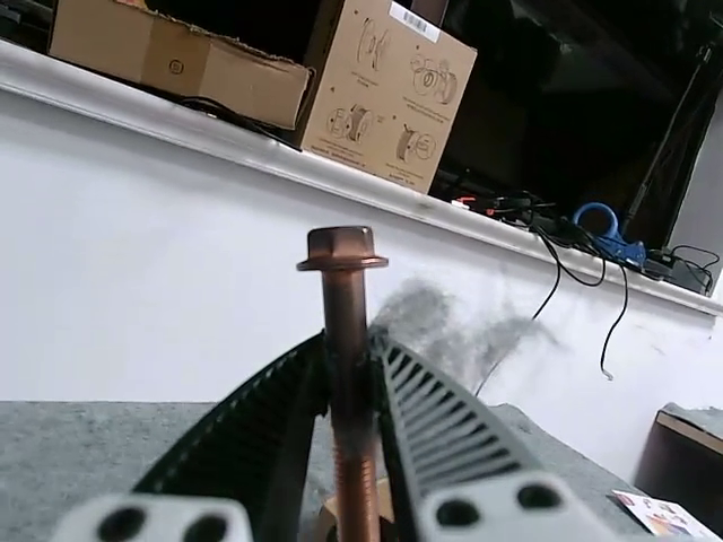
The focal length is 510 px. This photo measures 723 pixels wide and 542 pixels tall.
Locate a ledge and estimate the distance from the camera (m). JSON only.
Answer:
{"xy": [251, 143], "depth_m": 0.421}

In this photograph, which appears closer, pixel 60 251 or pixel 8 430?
pixel 8 430

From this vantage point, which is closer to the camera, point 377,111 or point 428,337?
point 377,111

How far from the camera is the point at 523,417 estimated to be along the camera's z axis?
0.761 m

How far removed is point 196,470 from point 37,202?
36.7cm

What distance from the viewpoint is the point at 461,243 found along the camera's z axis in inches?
24.74

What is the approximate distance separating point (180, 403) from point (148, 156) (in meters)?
0.223

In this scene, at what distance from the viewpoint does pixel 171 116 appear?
377 mm

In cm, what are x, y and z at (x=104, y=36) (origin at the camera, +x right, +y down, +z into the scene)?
(-17.4, -16.0, 34.6)

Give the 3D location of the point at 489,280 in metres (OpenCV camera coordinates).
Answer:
(0.172, 0.010, 0.677)

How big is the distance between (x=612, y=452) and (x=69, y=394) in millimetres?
966

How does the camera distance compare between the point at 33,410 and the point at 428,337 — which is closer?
the point at 33,410

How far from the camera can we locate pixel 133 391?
45.7 cm

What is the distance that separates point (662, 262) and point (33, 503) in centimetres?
96.3

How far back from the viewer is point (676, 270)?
94.4 centimetres

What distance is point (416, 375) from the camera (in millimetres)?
111

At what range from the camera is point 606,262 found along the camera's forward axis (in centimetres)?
76.9

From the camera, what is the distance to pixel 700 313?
103.9 centimetres
